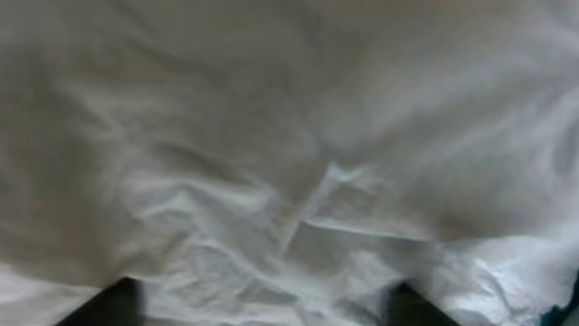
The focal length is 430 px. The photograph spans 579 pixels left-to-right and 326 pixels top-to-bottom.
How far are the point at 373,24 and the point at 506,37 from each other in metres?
0.020

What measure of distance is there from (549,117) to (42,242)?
0.096m

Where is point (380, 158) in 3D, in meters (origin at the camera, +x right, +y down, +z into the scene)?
(0.016, -0.001, 0.077)

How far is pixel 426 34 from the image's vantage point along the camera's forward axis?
0.067 metres

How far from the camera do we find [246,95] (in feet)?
0.235

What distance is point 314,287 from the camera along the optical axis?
91mm

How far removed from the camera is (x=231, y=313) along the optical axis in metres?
0.095

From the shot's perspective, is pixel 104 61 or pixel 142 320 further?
pixel 142 320

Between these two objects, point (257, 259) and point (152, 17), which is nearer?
point (152, 17)

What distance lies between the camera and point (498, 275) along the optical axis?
0.090 metres

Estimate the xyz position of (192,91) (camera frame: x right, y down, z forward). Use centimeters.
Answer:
(-1.6, -1.2, 7.1)

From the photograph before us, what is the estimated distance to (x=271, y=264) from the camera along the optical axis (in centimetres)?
8.7

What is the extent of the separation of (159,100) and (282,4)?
0.086ft

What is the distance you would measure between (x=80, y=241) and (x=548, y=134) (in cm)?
8.9

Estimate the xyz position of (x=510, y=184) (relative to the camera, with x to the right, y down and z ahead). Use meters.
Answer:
(0.039, 0.004, 0.079)

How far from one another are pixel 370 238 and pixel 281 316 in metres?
0.029

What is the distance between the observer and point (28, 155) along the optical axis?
7.6cm

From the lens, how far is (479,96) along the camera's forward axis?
7.2 centimetres

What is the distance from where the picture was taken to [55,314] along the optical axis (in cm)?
9.3

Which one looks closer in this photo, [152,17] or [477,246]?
[152,17]
